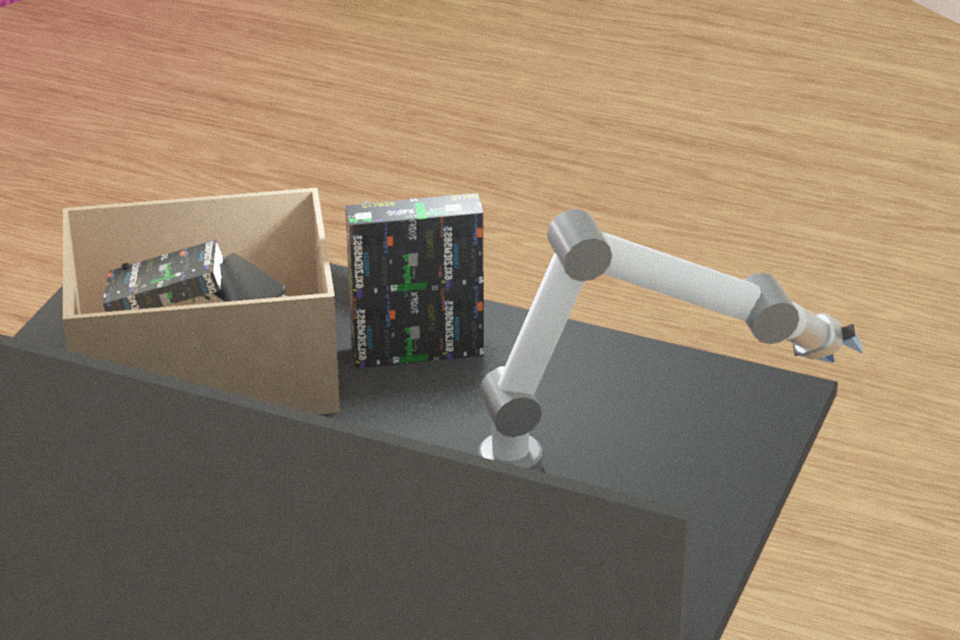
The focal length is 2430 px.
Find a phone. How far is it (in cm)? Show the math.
Position in the image: (246, 281)
Opposite edges: (238, 300), (258, 268)
Apparent size = sqrt((258 - 238)**2 + (300 - 268)**2) = 38 px
Real size ~ 6.0 cm
Distance = focal length * real size / apparent size = 2430 * 6.0 / 38 = 383.7 cm
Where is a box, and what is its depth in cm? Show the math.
Position in the image: (416, 280)
Opposite edges: (349, 284), (483, 277)
Apparent size = sqrt((483 - 349)**2 + (284 - 277)**2) = 134 px
Real size ~ 20.9 cm
Distance = focal length * real size / apparent size = 2430 * 20.9 / 134 = 379.0 cm
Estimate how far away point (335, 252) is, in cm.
571.7
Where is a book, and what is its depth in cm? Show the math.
Position in the image: (165, 279)
Opposite edges: (104, 298), (218, 264)
Apparent size = sqrt((218 - 104)**2 + (298 - 264)**2) = 119 px
Real size ~ 18.3 cm
Distance = focal length * real size / apparent size = 2430 * 18.3 / 119 = 373.7 cm
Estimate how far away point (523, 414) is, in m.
3.54
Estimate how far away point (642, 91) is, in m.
6.31
